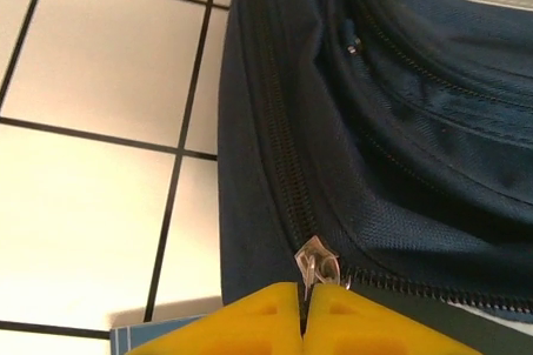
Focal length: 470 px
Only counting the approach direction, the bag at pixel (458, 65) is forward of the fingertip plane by 0.10 m.
